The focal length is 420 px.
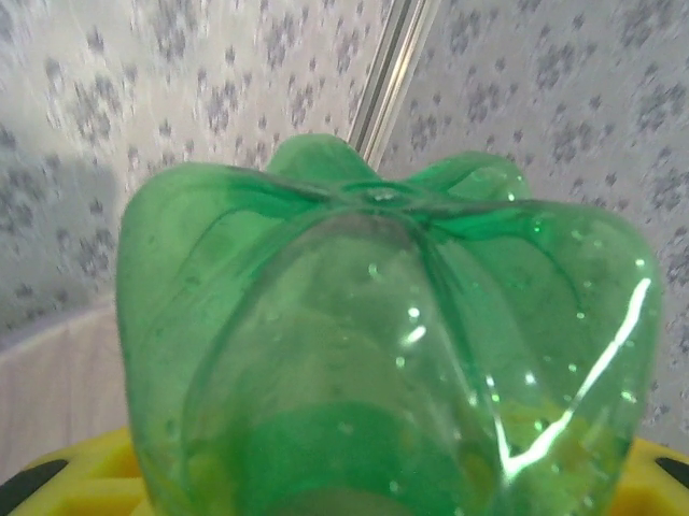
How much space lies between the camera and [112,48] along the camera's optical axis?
0.292m

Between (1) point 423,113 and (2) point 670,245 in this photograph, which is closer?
(2) point 670,245

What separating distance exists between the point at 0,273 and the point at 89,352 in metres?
0.144

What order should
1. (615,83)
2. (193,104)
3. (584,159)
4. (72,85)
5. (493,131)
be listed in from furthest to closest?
(493,131) > (584,159) > (615,83) > (193,104) > (72,85)

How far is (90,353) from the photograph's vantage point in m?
0.238

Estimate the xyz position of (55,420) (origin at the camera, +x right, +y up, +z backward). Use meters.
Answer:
(-0.168, -0.093, -0.239)

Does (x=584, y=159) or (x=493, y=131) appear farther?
(x=493, y=131)

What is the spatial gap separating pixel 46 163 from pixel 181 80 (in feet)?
0.399

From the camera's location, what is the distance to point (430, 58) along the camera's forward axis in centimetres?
54.4

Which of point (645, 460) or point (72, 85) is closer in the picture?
point (645, 460)

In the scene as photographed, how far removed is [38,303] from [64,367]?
0.546 ft

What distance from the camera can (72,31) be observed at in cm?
26.8

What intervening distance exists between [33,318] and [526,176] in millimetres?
539

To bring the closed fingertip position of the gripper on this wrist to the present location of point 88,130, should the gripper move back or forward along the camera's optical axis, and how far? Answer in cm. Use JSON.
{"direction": "forward", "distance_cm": 21.7}

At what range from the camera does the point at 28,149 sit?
28.4 cm

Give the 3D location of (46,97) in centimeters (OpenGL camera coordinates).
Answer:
(-20.1, 10.7, -27.6)

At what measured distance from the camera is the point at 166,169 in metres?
0.384

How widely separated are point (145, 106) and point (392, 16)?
340mm

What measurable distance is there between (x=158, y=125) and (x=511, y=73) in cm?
39.6

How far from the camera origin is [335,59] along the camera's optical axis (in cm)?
48.9

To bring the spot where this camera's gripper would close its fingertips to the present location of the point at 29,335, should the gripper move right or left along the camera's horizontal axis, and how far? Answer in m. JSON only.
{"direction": "left", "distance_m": 0.161}

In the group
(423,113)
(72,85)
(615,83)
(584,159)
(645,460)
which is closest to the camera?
(645,460)

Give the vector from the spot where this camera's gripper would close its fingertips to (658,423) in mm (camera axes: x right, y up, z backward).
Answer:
(382, -169, -426)

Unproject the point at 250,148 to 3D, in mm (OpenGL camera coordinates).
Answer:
(-108, 119, -457)

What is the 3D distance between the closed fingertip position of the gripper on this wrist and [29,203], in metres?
0.324

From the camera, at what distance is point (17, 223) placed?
30.4cm

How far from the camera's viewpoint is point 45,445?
0.784 feet
